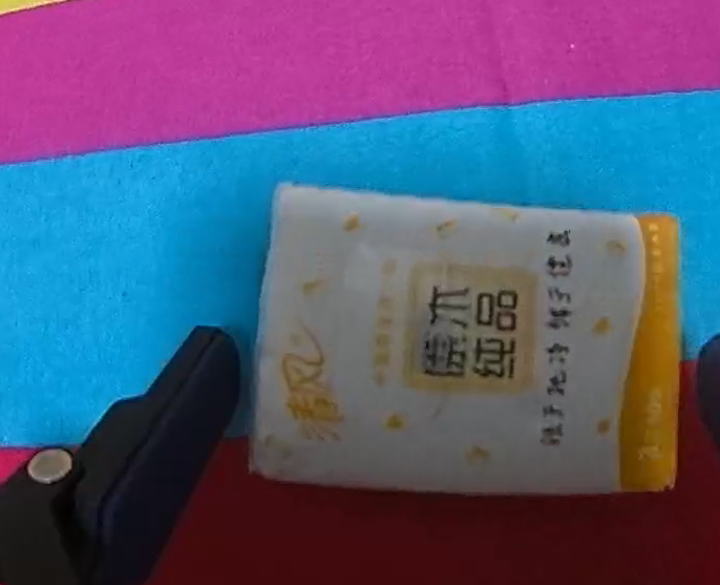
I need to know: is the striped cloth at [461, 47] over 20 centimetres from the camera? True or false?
false
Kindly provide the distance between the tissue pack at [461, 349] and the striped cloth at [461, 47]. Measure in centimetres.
7.5 centimetres
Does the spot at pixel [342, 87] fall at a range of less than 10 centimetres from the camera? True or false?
false
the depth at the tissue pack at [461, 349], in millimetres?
104 millimetres
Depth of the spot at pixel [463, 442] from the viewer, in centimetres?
10.4 centimetres
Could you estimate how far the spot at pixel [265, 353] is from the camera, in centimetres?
10.6 centimetres
